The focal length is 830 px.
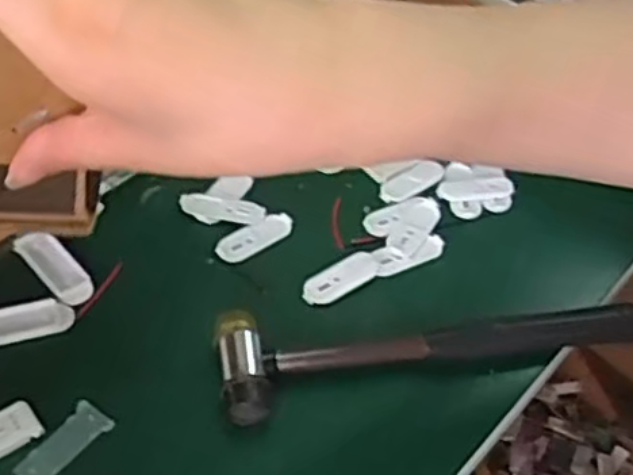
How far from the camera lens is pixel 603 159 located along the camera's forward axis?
1.081 ft

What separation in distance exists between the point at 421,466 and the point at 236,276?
150mm

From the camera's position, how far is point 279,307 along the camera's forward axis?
47.0 cm

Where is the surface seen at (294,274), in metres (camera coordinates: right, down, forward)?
(-0.013, 0.022, 0.483)

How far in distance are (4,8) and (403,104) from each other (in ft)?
0.367

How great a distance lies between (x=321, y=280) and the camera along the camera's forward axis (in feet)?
1.568

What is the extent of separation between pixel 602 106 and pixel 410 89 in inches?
3.84

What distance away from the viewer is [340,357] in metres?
0.433

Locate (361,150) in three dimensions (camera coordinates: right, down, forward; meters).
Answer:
(0.014, -0.026, 0.253)

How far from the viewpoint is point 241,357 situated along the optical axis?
0.419 meters

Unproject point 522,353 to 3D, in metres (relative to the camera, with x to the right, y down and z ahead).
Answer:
(0.112, 0.063, 0.446)

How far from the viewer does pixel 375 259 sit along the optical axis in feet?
1.620

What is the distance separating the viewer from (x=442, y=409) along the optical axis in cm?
46.2

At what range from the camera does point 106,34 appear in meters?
0.220

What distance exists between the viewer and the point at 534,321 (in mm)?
454
